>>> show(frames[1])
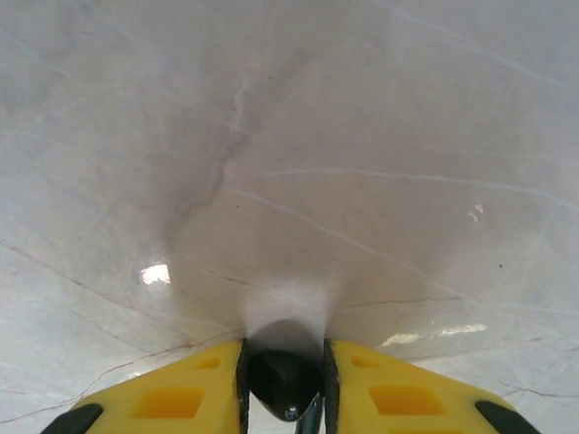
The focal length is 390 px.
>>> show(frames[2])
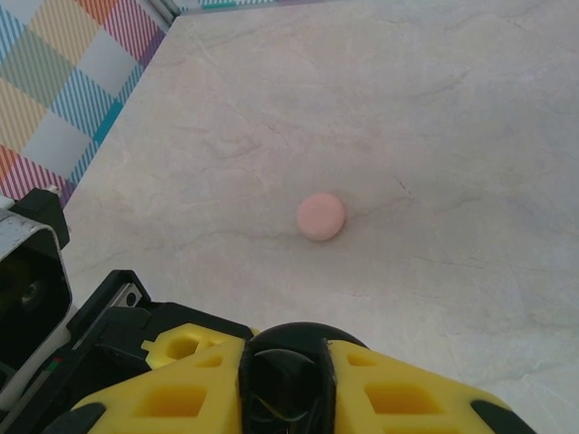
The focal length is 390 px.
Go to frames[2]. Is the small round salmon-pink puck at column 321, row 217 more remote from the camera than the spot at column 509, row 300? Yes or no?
Yes.
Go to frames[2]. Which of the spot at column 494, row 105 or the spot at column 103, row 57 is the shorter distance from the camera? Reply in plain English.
It's the spot at column 494, row 105.
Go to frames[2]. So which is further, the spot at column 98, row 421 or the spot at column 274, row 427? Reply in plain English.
the spot at column 274, row 427
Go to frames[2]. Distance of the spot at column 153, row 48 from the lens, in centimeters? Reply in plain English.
Close to 76.0 centimetres.
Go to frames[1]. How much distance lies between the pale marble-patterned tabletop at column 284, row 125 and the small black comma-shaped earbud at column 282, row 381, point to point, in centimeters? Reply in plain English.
Roughly 5.6 centimetres.
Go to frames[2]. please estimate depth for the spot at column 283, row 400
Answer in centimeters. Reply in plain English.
The spot at column 283, row 400 sits about 9.1 centimetres away.
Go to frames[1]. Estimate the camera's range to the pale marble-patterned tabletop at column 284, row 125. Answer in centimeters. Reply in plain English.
6.6 centimetres.
